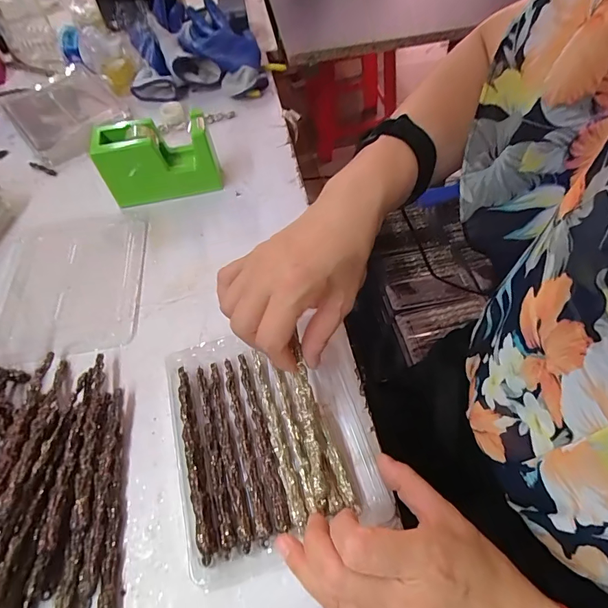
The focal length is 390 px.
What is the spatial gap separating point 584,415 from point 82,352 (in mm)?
397

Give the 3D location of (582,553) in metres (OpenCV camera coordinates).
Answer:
(0.183, 0.165, 0.243)

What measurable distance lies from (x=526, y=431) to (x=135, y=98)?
0.69m

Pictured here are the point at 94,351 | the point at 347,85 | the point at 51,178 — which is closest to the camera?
the point at 94,351

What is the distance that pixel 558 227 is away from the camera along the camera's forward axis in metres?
0.23

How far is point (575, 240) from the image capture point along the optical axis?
0.700 ft

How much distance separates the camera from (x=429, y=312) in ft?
2.52

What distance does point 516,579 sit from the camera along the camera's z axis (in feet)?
0.70

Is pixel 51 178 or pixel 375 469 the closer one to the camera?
pixel 375 469

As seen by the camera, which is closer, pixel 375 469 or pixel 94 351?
pixel 375 469

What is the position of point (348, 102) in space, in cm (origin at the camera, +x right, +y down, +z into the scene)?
(20.2, -90.1, 190.8)

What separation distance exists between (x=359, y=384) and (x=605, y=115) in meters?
0.24

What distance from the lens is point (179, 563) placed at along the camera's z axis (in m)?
0.26

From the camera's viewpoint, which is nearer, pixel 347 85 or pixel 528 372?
pixel 528 372

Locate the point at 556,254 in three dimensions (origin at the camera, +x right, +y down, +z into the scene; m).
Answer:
(0.139, -0.026, 0.222)

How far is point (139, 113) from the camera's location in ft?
2.10

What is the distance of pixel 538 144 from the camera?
0.30m

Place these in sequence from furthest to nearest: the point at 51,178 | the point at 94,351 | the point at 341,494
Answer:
the point at 51,178 → the point at 94,351 → the point at 341,494

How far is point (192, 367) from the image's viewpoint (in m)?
0.34

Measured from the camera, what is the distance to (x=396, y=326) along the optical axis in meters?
0.77

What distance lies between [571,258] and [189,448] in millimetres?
274

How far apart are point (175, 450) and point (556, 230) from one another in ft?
1.00

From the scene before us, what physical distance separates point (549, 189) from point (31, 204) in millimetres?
559
